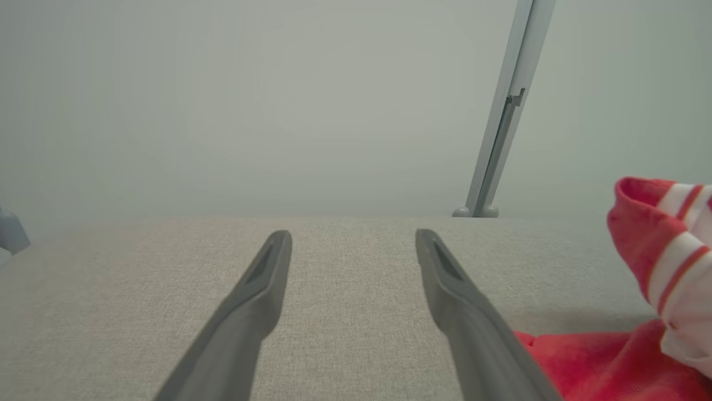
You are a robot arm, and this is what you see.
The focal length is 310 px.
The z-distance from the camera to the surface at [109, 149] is 57.5 centimetres.
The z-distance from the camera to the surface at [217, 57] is 53.9 centimetres.
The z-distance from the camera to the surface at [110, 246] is 31.2 centimetres.
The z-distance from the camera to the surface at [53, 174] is 58.0 centimetres.
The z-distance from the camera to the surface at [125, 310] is 23.0 centimetres.
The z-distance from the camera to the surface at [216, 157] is 60.8 centimetres.
